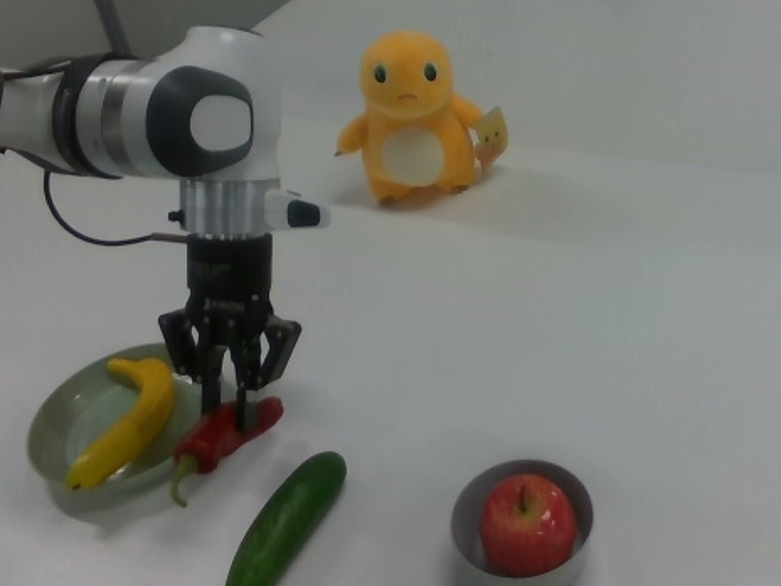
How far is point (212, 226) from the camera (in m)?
0.885
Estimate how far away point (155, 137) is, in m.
0.790
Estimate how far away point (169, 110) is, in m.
0.792
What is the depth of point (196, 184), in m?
0.885
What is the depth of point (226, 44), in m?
0.869
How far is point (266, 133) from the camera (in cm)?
90.3
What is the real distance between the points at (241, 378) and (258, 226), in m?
0.141
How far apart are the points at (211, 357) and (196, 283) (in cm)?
7.9
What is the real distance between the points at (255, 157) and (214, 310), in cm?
14.9
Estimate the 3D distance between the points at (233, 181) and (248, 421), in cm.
22.4
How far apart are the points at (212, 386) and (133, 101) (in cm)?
29.5
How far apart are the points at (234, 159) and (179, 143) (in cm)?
7.5
